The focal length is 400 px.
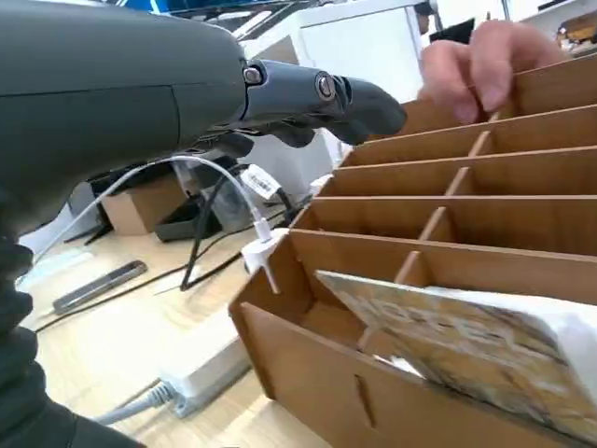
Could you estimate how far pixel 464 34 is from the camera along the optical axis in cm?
240.3

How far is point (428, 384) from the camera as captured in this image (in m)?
0.118

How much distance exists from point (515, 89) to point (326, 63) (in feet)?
0.812

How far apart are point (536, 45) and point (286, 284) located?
7.44 inches

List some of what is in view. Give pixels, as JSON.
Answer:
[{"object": "patterned card", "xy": [461, 350]}]

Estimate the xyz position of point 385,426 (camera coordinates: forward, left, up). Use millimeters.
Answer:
(146, -32, -75)

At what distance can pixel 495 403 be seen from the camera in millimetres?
100

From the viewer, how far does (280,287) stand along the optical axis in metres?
0.238

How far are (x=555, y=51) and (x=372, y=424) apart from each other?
21.0cm

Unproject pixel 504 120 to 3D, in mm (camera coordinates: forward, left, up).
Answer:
(182, -94, 47)

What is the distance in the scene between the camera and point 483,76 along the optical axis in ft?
0.640

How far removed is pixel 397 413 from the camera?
0.447 ft

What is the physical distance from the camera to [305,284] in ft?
0.811

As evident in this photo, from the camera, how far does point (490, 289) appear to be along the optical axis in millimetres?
143
